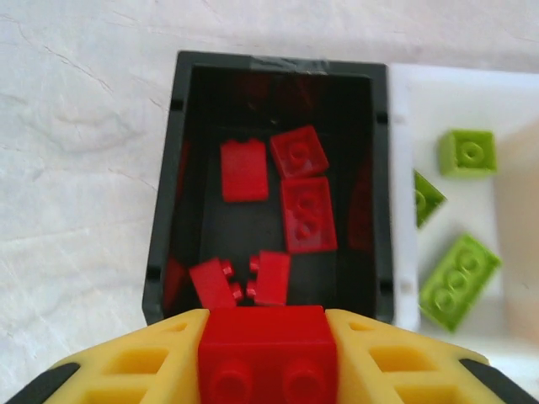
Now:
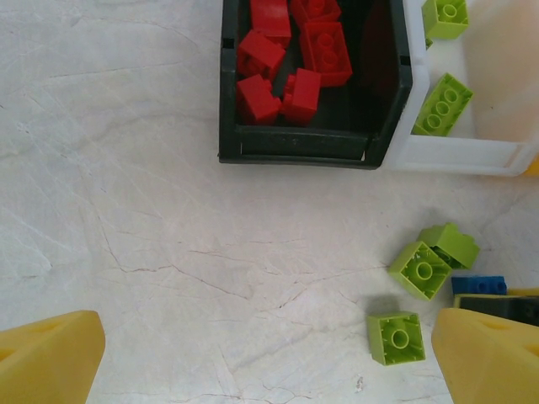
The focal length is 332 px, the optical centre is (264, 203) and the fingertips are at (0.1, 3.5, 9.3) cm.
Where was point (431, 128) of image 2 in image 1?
[441, 312]
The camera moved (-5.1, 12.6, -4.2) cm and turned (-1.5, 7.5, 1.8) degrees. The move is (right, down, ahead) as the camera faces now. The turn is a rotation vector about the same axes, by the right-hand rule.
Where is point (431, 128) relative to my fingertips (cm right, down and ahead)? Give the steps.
In image 1: (441, 312)
Lens distortion: small
Corrected for the turn = (441, 312) rotated by (1.5, -7.5, -1.8) degrees = (390, 292)
Shift in y = 292 - 128 = 164 px
Pixels from centre = 292 - 203 = 89 px
Depth = (focal length * move down - pixels from centre * move ahead) / shift = (332 * 12.6 - 89 * (-4.2)) / 164 = (4183.2 - (-373.8)) / 164 = 4557 / 164 = 27.8 cm
Right of the camera: about 14.2 cm
Down from the camera: about -6.3 cm
From the fingertips = (right, down, depth) - fingertips = (14.2, -6.3, 27.8) - (0.1, 3.5, 9.3) = (14.1, -9.8, 18.5) cm
Would the fingertips close on that exact spot? no
